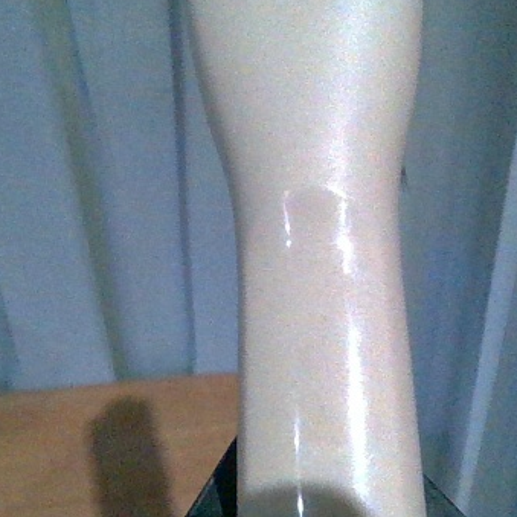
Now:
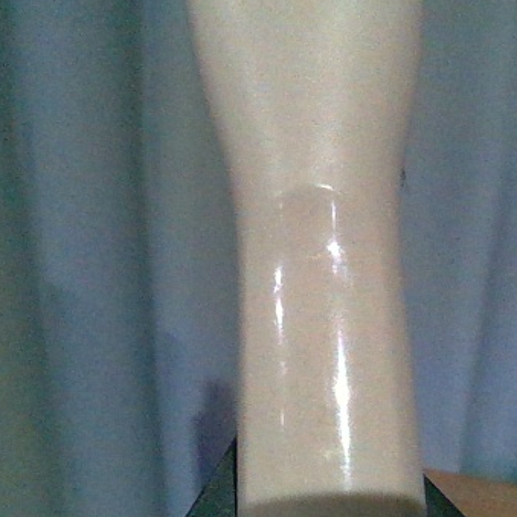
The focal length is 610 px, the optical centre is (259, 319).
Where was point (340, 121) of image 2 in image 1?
moved
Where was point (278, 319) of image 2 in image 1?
moved
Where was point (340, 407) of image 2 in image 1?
moved
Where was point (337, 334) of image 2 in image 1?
moved
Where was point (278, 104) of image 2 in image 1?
moved
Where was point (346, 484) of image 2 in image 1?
moved
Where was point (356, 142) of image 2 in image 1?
moved
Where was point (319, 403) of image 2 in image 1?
moved
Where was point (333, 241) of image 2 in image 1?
moved
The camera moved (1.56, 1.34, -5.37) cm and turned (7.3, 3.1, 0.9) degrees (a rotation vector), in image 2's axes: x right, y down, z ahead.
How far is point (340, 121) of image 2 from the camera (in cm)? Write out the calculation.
In image 1: it moved, so can't triangulate
Estimated depth ≈ 8.4 cm
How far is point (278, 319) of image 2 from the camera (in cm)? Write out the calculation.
In image 1: it moved, so can't triangulate
Estimated depth ≈ 7.7 cm
